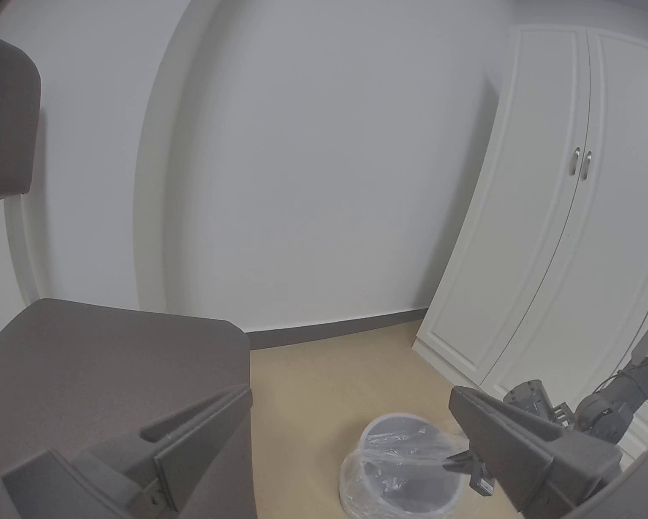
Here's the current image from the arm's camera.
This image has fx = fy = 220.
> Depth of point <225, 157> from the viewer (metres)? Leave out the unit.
0.554
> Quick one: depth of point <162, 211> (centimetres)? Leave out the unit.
51.0
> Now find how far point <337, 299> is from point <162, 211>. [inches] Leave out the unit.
28.2
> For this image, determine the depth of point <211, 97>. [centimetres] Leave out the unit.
47.2
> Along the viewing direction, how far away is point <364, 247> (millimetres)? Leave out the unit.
901
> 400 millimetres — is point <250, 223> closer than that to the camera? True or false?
false
